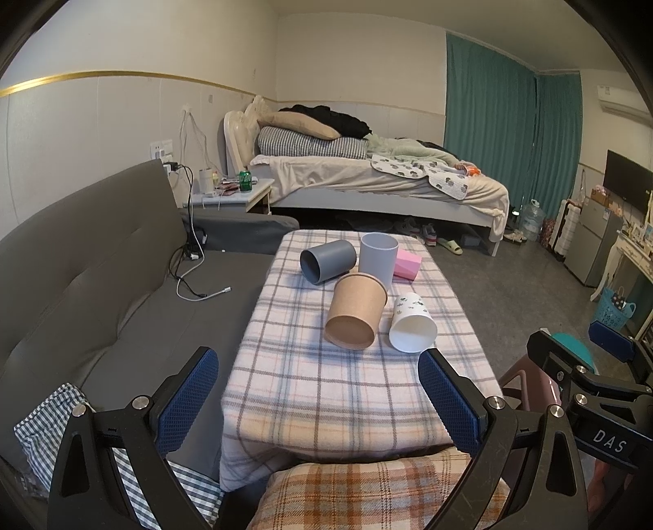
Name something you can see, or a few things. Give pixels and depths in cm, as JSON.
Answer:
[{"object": "white printed cup", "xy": [412, 324], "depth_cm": 33.6}, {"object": "plaid-covered table", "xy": [326, 391], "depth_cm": 30.2}, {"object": "grey sofa", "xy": [102, 277], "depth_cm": 55.2}, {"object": "dark grey cup", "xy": [326, 261], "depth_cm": 47.6}, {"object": "pink cup", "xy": [407, 264], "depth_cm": 49.8}, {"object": "bed", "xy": [367, 175], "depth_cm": 155.3}]

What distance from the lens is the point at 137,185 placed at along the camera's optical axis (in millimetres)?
698

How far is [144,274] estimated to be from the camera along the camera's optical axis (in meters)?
0.74

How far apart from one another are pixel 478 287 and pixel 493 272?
331mm

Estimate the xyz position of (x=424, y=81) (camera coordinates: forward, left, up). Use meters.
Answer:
(2.133, -1.302, 2.403)

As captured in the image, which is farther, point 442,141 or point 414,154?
point 442,141

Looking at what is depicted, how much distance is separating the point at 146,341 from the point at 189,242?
53.2 centimetres

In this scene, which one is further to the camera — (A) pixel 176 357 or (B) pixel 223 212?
(B) pixel 223 212

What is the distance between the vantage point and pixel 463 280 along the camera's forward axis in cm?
142.4

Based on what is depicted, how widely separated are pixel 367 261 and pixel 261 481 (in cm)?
41.9

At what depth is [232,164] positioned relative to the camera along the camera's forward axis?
1.55m

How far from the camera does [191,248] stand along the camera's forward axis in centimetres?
98.8

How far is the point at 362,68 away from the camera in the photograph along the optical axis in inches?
84.82

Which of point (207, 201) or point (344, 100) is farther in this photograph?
point (344, 100)

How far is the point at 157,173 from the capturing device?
2.626ft

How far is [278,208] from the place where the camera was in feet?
6.03

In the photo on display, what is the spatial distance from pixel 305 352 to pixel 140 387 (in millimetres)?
468

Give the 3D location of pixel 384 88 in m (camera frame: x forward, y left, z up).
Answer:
(2.272, -0.793, 2.266)
